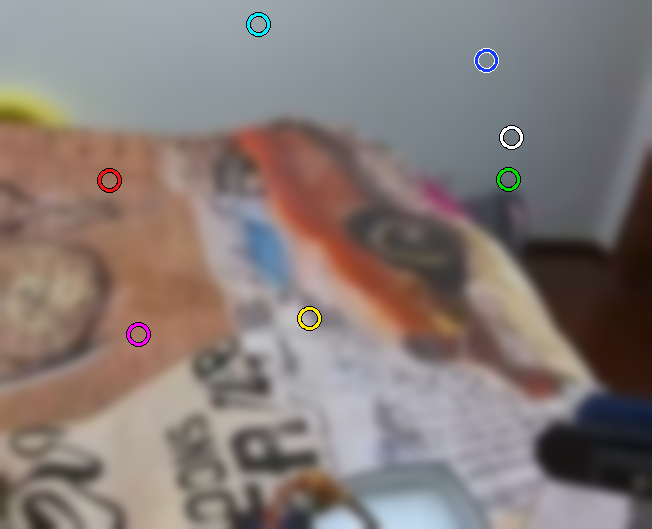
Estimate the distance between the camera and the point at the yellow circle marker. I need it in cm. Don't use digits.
forty-five centimetres

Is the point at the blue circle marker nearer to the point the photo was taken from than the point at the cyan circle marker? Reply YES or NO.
NO

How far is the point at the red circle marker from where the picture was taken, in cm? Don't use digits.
fifty-nine centimetres

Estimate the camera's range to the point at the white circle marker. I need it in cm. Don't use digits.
one hundred eighty centimetres

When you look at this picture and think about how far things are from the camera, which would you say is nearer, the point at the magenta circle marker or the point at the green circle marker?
the point at the magenta circle marker

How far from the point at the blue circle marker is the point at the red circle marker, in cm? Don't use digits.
one hundred thirty-six centimetres

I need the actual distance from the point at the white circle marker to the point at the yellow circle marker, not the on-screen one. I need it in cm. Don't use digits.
one hundred fifty-six centimetres

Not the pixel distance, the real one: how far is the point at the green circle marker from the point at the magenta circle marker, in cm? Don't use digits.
one hundred sixty-eight centimetres

